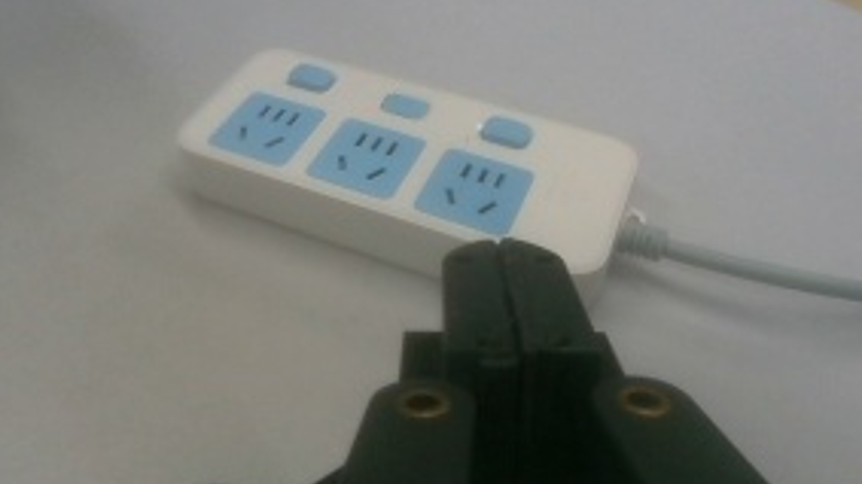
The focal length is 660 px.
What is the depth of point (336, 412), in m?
0.211
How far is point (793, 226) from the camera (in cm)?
26.7
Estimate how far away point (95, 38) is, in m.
0.334
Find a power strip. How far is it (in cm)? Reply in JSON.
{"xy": [403, 168], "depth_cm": 23.8}
